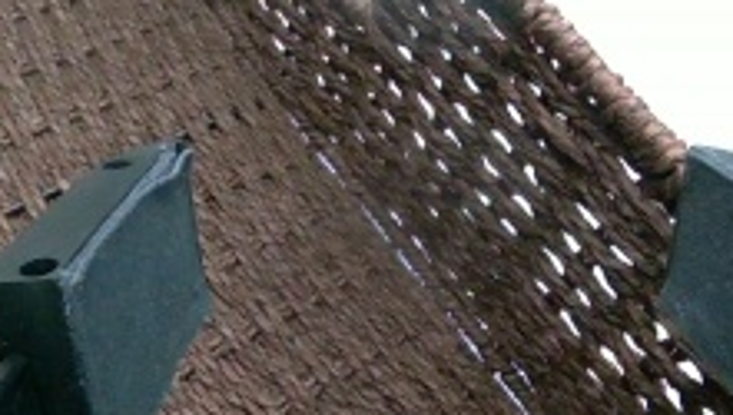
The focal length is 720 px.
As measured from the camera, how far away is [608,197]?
0.151 m

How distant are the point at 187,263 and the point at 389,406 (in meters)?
0.127

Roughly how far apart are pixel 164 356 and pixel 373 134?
0.144 metres

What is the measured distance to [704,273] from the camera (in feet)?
0.340

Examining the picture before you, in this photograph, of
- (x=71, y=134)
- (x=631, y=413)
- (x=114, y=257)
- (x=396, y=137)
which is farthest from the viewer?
(x=71, y=134)

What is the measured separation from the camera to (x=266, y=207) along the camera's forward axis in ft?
0.821

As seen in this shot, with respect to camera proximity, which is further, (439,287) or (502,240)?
(439,287)

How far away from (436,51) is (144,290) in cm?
11.5

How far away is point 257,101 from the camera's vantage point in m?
0.274

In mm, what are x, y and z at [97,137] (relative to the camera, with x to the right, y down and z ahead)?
(-93, -24, 257)

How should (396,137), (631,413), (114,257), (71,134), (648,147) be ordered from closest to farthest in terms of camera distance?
(114,257), (648,147), (631,413), (396,137), (71,134)

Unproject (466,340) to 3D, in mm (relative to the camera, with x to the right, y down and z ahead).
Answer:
(33, 44, 232)

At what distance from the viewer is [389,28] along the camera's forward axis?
0.201 meters

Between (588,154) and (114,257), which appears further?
(588,154)

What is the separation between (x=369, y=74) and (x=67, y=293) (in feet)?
0.513

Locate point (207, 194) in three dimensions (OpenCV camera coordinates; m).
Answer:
(-0.054, -0.004, 0.250)

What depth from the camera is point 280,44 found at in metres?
0.264

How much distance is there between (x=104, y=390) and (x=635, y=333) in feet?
0.399

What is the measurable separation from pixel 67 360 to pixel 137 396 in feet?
0.050

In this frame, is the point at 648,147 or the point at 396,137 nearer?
the point at 648,147

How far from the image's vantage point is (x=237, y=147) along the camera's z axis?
0.262 meters

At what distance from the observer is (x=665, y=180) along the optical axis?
0.135 m

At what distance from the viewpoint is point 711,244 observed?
3.99 inches
